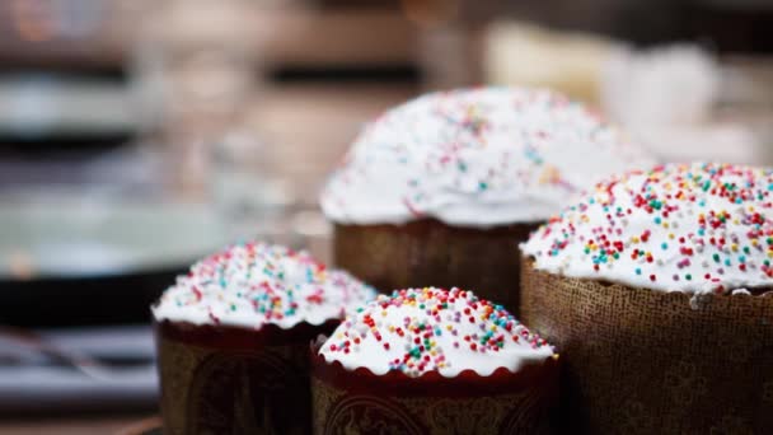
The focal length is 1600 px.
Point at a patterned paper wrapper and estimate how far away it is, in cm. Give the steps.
Pixel: (435, 257)
Edge pixels: (333, 249), (519, 267)
Size in pixels = √((519 − 333)² + (267 − 249)²) = 187 px
True size ≈ 6.7 cm
Distance = focal length × true size ÷ size in pixels = 1600 × 6.7 ÷ 187 = 57.3 cm
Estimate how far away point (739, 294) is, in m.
0.477
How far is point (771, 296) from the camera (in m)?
0.476
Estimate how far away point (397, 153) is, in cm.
59.3
